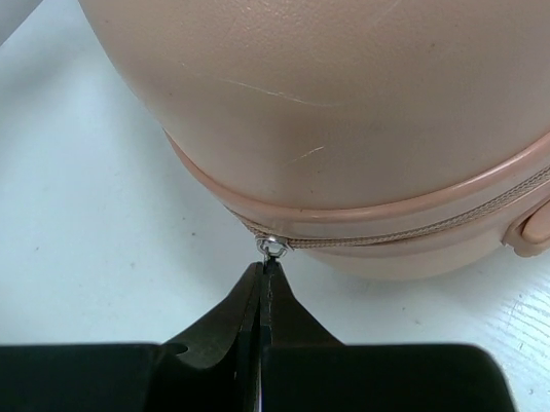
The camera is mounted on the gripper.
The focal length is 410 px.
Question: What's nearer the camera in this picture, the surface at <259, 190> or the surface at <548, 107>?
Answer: Pretty sure it's the surface at <548, 107>.

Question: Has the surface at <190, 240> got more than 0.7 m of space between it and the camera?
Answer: No.

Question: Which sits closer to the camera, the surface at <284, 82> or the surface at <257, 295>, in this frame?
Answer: The surface at <284, 82> is closer to the camera.

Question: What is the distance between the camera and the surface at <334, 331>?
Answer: Roughly 0.240 m.

